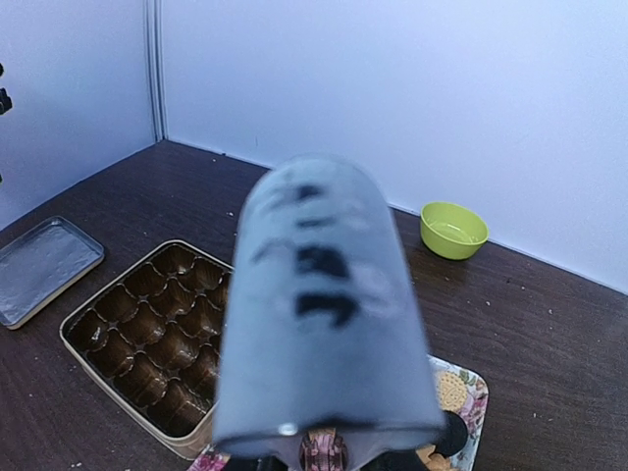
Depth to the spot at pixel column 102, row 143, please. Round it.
I'd say 25 inches.
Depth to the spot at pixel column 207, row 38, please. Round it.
I'd say 24 inches.
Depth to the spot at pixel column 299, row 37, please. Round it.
I'd say 21 inches.
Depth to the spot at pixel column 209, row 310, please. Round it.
I'd say 13 inches.
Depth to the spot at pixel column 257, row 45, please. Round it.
I'd say 22 inches.
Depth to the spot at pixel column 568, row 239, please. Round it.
I'd say 19 inches.
